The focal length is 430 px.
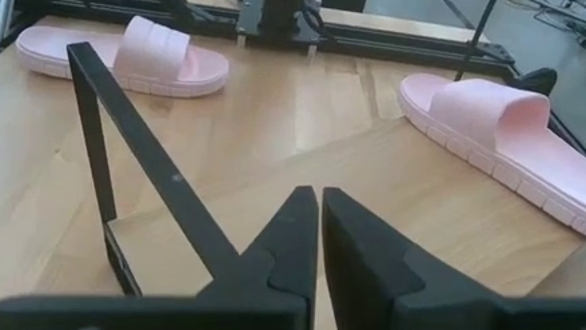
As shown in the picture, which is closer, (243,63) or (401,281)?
(401,281)

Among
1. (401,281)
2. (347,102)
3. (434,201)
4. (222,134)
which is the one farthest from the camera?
(347,102)

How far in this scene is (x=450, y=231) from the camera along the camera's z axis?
332mm

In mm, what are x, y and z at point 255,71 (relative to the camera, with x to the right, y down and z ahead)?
(-50, -124, 562)

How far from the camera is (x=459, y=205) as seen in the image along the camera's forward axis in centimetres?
35.8

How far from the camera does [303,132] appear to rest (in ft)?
1.567

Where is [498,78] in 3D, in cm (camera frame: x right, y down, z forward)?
(31.6, -13.4, 66.0)

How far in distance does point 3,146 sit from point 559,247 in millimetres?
486

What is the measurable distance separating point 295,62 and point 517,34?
3.287 meters

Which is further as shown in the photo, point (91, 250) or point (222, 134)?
point (222, 134)

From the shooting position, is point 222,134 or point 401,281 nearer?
point 401,281

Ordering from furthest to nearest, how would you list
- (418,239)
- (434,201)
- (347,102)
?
(347,102) → (434,201) → (418,239)

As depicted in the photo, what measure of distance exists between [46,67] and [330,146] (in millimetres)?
338

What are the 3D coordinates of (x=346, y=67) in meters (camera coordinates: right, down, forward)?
(0.075, -0.139, 0.608)

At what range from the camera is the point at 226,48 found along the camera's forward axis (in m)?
0.595

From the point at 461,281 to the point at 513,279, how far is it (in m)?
0.281

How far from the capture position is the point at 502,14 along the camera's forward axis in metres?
3.547

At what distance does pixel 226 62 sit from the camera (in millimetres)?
529

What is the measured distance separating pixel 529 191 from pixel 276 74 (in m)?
0.327

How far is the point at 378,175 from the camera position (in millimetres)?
373

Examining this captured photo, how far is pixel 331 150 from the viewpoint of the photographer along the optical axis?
0.390m

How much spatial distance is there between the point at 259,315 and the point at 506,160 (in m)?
0.398

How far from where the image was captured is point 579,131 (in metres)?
2.320
